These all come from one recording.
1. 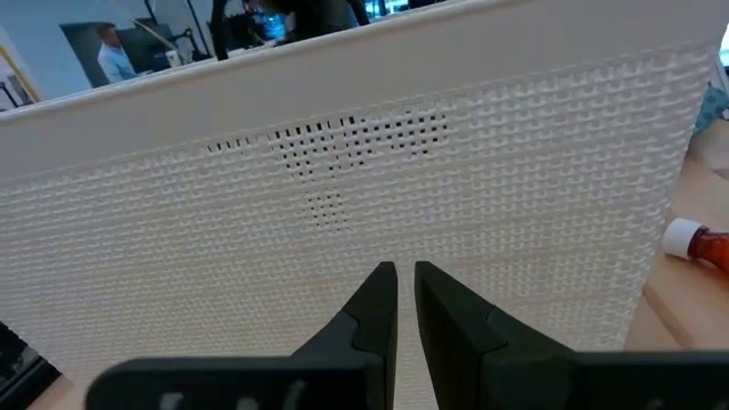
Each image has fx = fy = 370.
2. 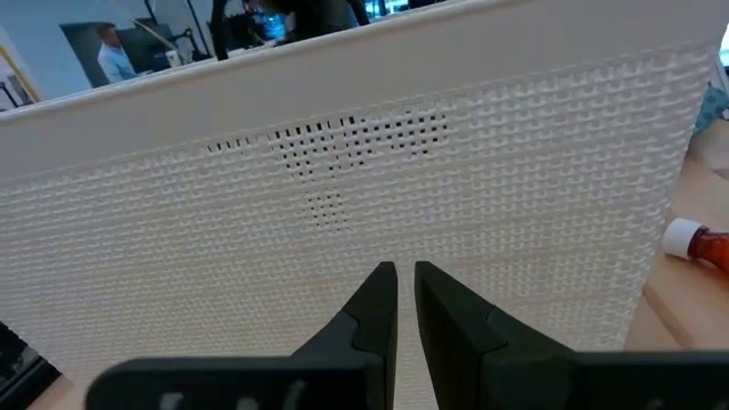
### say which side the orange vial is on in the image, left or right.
Right

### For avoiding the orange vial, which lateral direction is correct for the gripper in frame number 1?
Left

